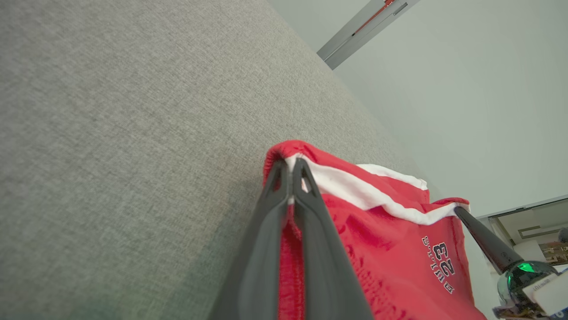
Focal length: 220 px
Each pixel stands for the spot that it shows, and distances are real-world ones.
range the spot at column 279, row 51 to the spot at column 136, row 138: 17.8 centimeters
farther item, the spot at column 136, row 138 vs the spot at column 250, row 234: The spot at column 136, row 138
closer to viewer the spot at column 475, row 92 vs the spot at column 279, row 51: The spot at column 279, row 51
depth reading for the spot at column 443, row 273: 23.5 centimeters
closest to lens, the spot at column 175, row 153 or the spot at column 254, row 238: The spot at column 254, row 238
point-to-point distance the spot at column 175, row 153–the spot at column 250, row 234: 7.3 centimeters
